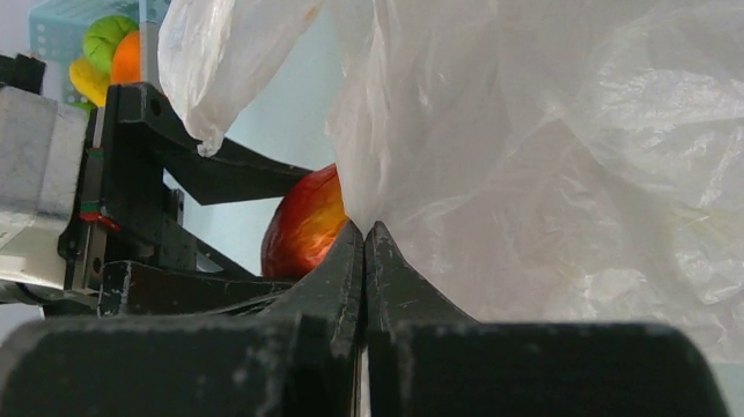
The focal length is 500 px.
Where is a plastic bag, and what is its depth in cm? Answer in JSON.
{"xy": [596, 164], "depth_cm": 28.0}
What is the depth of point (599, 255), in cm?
28.2
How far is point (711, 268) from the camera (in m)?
0.253
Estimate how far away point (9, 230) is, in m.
0.157
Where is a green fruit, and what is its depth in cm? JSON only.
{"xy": [112, 27], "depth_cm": 55.2}
